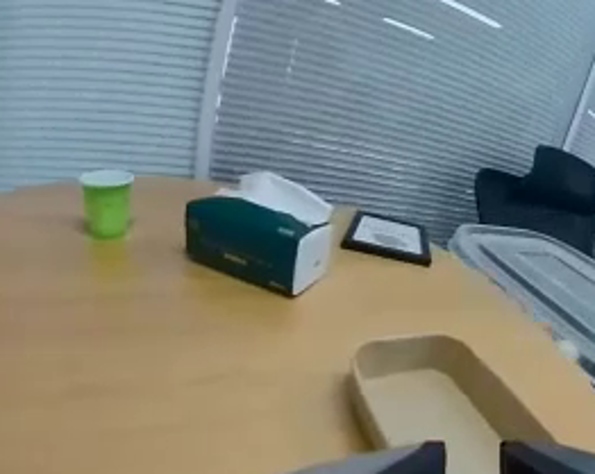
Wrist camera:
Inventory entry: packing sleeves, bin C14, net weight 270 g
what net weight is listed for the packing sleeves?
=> The listed net weight is 270 g.
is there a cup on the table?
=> Yes, there's a green cup on the table.
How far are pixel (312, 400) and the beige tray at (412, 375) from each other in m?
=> That's roughly 0.093 m.
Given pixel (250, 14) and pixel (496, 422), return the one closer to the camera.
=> The closer one is pixel (496, 422).
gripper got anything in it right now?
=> No, I don't see anything held between the gripper's fingers.
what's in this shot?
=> A wooden table with a green cup, a tissue box, a black-framed item and a beige tray, with window blinds and a dark chair behind it.
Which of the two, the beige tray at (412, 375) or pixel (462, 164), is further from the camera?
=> Pixel (462, 164) is more distant.
